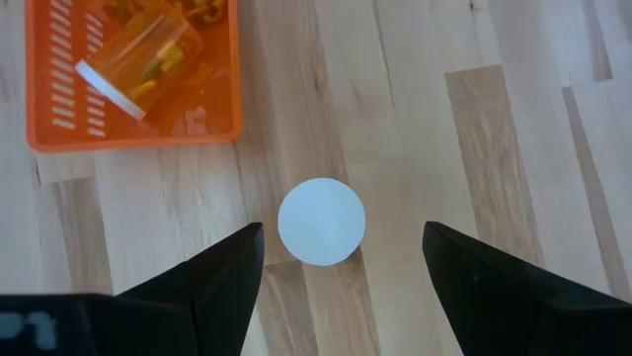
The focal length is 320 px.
To push the pill bottle seen at (134, 68) off the nearer of the photo's left and right edges, which side of it do I poke, left or right? Return JSON.
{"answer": "right"}
Suppose you trimmed away the left half of the picture. Would most of the white cap seen at (84, 69) remain? Return JSON.
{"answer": "no"}
